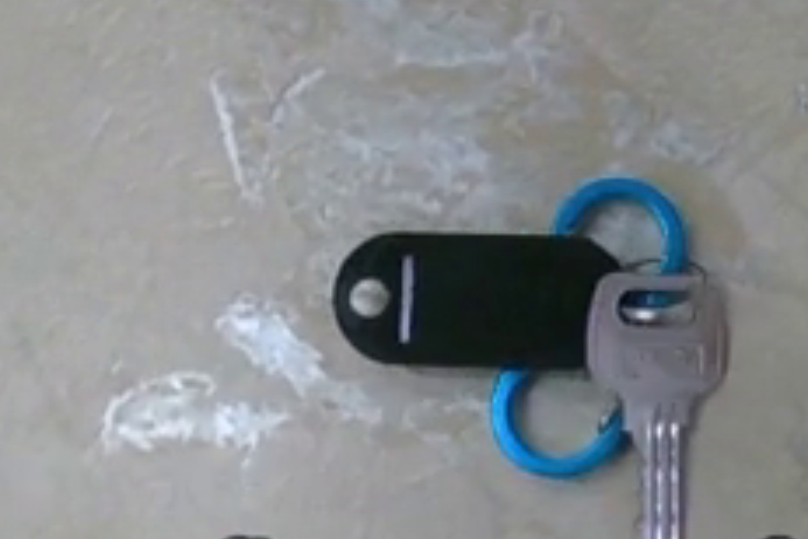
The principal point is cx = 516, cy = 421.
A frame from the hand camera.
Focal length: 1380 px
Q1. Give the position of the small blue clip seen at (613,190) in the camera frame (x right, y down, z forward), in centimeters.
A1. (1.6, -3.9, 23.3)

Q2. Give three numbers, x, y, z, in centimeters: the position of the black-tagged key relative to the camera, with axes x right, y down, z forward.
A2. (-1.6, -2.0, 22.6)

